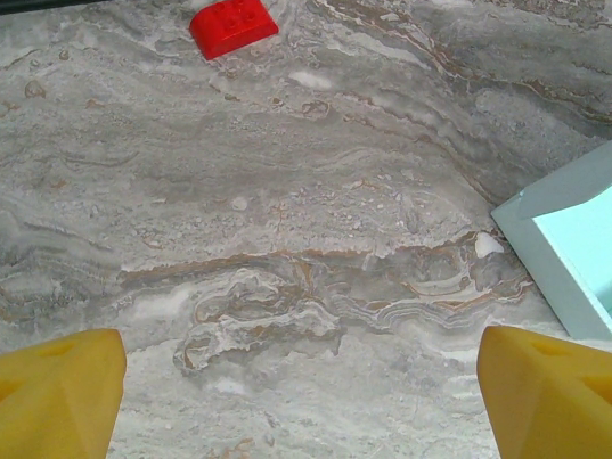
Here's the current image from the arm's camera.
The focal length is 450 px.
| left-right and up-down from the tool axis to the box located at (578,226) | 21.0 cm to the right, 9.9 cm down. |
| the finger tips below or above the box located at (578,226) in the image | Below. |
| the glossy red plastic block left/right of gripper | Left. |
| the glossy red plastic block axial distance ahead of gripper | 28.6 cm. |
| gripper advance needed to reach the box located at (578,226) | 22.1 cm. |
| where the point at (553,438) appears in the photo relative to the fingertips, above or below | Below. |
